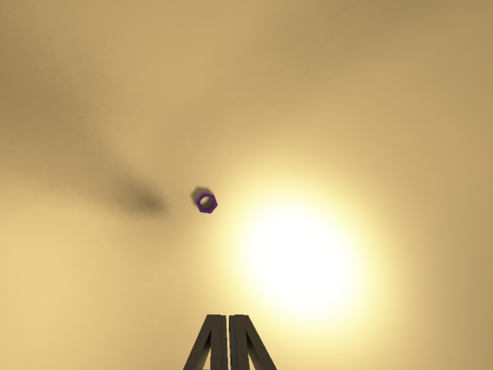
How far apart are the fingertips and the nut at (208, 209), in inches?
roughly 2.4 in
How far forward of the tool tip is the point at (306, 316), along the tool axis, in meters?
0.056 m along the approach axis.
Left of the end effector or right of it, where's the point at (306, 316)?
Right.
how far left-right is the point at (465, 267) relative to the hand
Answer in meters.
It's 0.142 m right.
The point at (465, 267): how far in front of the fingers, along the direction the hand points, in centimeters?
Estimated 7.2 cm.
